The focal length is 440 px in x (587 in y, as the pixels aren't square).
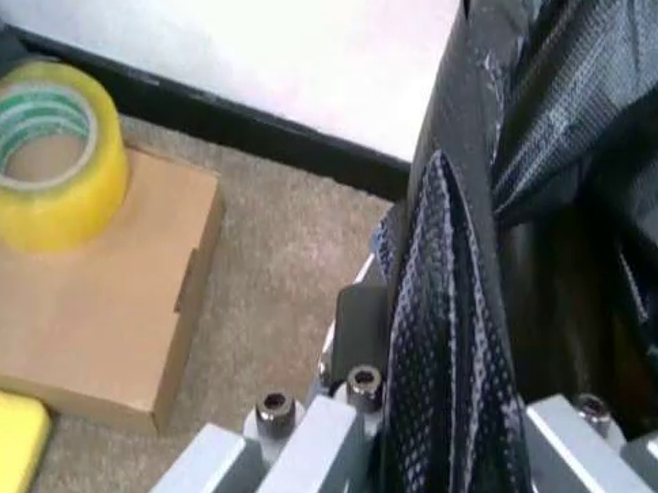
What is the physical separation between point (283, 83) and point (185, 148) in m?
0.134

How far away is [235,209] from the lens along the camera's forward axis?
0.501 m

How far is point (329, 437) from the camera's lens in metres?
0.076

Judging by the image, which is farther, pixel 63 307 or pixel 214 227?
pixel 214 227

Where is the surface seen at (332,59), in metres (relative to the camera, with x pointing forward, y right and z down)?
(0.446, 0.005, -0.140)

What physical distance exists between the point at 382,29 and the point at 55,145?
12.13 inches

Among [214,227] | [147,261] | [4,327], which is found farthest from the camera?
[214,227]

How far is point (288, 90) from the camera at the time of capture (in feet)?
1.571

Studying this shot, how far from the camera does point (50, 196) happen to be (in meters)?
0.356

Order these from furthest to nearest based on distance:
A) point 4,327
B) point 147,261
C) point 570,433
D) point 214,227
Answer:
point 214,227, point 147,261, point 4,327, point 570,433

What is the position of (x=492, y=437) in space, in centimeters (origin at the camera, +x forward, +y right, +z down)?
(7.9, 3.1, 2.7)

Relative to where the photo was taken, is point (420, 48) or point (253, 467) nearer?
point (253, 467)

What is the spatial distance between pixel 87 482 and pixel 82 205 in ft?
0.548

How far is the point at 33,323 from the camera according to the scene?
0.344 meters

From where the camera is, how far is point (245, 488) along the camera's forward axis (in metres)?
0.078

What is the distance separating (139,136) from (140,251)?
0.163m

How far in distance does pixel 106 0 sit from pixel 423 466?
47.8 centimetres

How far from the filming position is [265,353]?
0.440m

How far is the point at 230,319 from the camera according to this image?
0.448 metres

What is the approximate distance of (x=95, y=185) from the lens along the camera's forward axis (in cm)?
37.8

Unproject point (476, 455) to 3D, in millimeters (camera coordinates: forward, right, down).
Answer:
(79, 28, 29)

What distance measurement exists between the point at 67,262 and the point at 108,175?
6.3cm

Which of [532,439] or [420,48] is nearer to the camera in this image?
[532,439]
